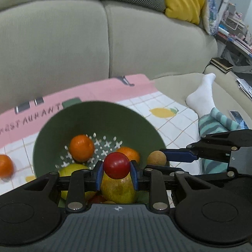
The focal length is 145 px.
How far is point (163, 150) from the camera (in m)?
0.191
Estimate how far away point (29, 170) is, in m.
0.221
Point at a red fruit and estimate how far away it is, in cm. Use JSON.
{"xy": [116, 164], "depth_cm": 13.6}
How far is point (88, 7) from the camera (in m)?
0.305
